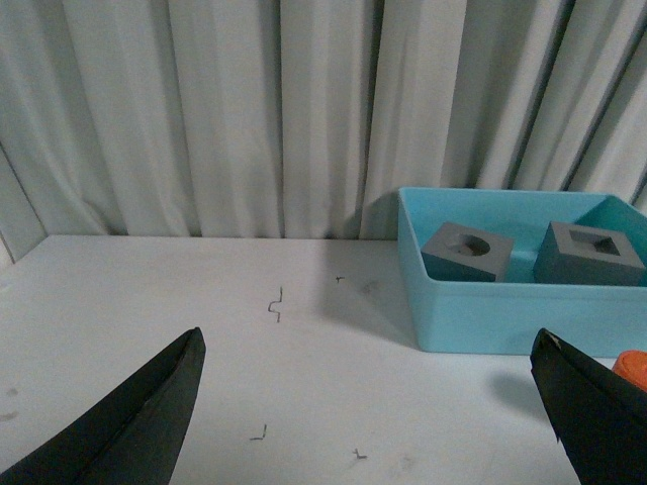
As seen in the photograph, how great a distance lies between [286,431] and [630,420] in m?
0.34

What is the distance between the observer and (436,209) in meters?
0.60

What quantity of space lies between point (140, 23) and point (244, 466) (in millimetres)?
494

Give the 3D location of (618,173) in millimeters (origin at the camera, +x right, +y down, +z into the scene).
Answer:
(439, -112, 595)

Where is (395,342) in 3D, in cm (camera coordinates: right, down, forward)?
(8.4, 10.8, 46.4)

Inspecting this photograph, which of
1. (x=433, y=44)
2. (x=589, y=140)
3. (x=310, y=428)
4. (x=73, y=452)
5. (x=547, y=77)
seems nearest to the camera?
(x=73, y=452)

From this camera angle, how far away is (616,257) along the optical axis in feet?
1.53

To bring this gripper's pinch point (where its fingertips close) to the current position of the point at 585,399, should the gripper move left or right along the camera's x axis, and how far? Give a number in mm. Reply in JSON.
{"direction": "right", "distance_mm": 45}

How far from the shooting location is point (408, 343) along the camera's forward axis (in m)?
0.46

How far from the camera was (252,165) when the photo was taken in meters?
0.58

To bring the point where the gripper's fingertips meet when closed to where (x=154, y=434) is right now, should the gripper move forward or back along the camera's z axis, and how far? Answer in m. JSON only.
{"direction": "back", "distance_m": 0.025}

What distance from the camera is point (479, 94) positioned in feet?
1.78

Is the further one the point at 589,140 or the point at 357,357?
the point at 589,140

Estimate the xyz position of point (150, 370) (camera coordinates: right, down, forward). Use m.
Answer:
(-0.035, 0.025, 0.081)

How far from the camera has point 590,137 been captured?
577 mm

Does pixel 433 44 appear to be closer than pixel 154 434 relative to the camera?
No

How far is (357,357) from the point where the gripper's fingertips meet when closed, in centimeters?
35.7

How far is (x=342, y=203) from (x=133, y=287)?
0.32 metres

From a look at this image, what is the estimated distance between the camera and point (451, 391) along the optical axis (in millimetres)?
405

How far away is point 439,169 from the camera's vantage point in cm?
58.6

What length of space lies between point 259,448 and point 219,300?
0.716ft

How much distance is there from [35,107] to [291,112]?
33.7 cm

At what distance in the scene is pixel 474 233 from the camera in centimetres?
50.6

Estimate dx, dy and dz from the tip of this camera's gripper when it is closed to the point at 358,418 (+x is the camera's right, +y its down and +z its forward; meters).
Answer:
(0.024, 0.139, 0.277)

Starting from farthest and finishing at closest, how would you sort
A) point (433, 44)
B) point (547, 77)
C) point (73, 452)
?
point (547, 77), point (433, 44), point (73, 452)

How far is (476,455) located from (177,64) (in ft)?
1.76
